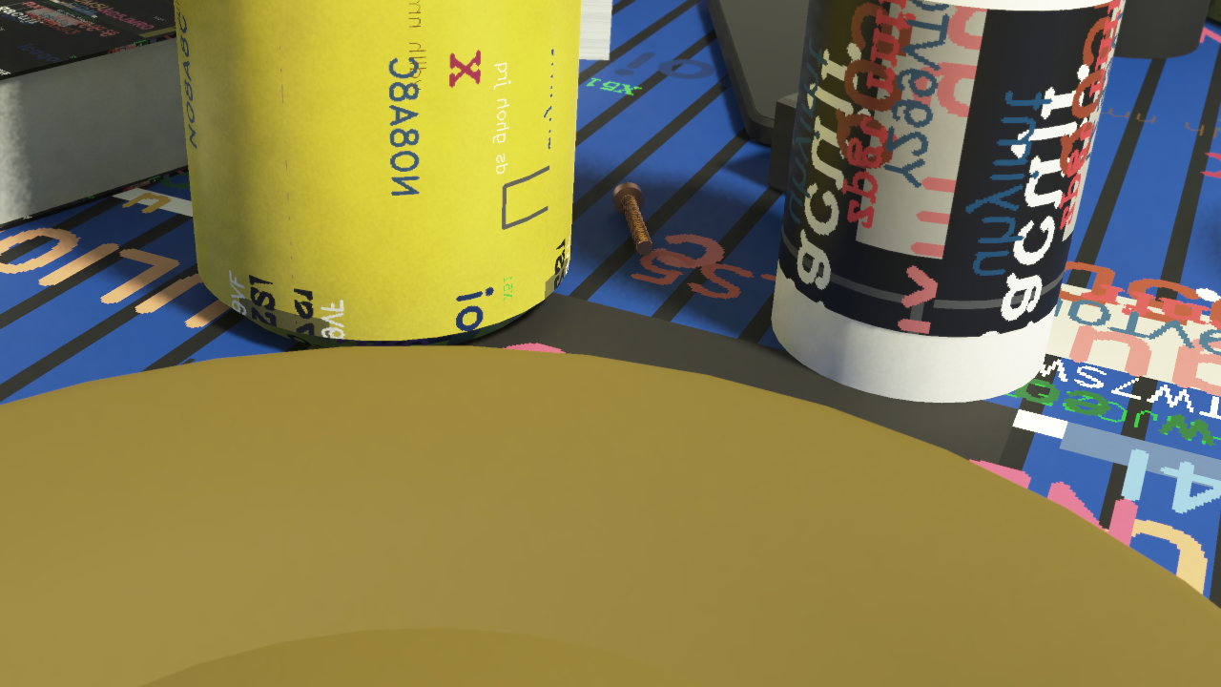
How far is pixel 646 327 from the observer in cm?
31.9

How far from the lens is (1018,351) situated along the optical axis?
0.980 ft

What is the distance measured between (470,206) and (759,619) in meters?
0.106

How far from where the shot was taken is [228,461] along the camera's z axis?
0.239 metres

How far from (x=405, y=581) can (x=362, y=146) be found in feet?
0.286

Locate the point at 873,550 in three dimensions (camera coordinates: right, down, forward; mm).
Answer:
(40, 32, 228)

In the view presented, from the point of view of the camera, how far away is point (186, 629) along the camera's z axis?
0.218 m

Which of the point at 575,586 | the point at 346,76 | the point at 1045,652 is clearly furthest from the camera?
the point at 346,76

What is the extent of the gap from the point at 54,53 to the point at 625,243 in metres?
0.138

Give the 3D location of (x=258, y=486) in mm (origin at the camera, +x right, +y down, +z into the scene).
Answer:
(-56, 23, 237)

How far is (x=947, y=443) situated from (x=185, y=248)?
17.5cm

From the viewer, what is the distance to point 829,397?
0.298m

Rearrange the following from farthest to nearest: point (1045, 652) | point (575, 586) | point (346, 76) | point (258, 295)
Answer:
point (258, 295)
point (346, 76)
point (575, 586)
point (1045, 652)

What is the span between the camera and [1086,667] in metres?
0.206

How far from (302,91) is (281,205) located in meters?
0.024

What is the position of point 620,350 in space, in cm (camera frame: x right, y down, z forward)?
(0.2, 0.1, 31.0)

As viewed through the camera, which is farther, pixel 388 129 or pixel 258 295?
pixel 258 295

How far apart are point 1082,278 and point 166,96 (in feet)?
0.739

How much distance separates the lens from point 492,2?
27.1 cm

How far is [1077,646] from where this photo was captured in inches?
8.21

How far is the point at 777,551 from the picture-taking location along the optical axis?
0.231 m

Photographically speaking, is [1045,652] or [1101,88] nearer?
[1045,652]

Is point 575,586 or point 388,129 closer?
point 575,586
